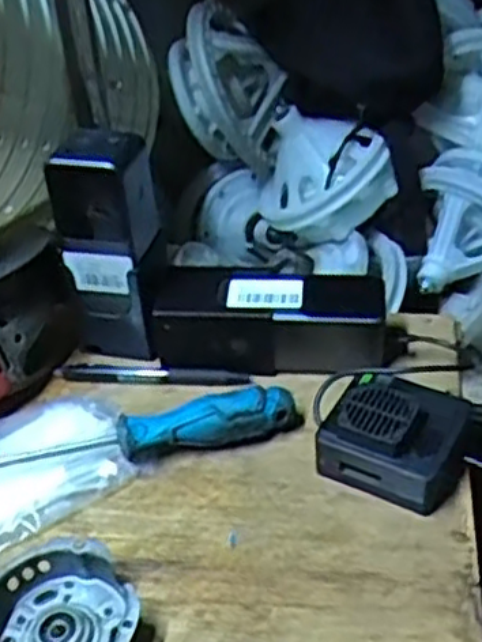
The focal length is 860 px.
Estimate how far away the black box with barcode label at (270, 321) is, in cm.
61.2
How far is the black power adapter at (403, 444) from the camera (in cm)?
52.9
